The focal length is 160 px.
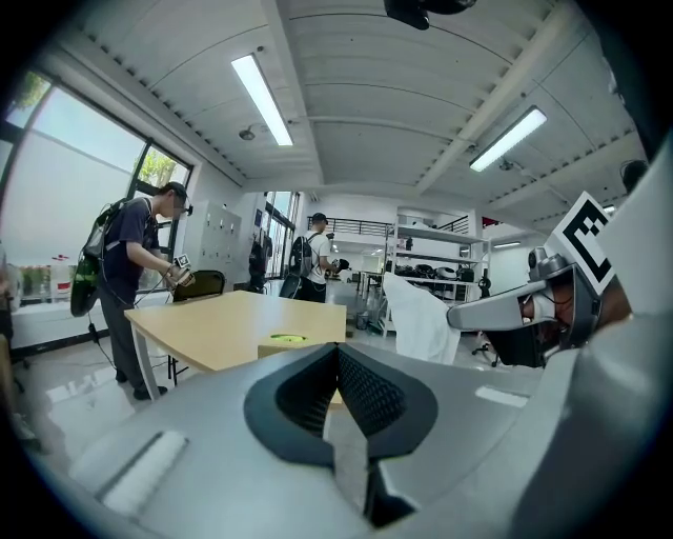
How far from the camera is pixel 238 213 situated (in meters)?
3.097

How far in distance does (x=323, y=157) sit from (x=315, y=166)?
0.214 metres

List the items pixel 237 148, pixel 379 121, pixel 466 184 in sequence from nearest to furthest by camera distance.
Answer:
1. pixel 379 121
2. pixel 237 148
3. pixel 466 184

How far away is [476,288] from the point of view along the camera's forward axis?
2.639m

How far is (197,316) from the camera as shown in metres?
0.598

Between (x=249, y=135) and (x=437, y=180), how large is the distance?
3065 millimetres

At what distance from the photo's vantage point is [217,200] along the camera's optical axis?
95.20 inches

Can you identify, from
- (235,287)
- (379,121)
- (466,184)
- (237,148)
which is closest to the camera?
(379,121)

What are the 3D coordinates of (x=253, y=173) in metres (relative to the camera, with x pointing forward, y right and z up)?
(2.804, -1.731, 1.975)

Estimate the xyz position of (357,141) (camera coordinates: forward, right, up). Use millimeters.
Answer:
(1886, 277, 1780)

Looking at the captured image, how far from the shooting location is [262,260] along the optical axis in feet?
10.969

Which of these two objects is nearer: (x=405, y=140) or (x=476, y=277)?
(x=405, y=140)

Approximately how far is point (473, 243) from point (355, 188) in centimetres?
263.0

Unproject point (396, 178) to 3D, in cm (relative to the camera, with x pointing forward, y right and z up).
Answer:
(269.8, 113.6, 171.0)

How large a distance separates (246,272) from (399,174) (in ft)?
13.204

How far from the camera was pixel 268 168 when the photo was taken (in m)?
2.667

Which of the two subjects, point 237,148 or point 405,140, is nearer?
point 405,140

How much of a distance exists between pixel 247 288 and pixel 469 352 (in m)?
4.484

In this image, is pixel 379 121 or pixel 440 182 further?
pixel 440 182

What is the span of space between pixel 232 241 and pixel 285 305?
221.4cm

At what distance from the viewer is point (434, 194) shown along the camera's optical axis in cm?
284.1

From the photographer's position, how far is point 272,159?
2.369m

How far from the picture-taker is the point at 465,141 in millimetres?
1268
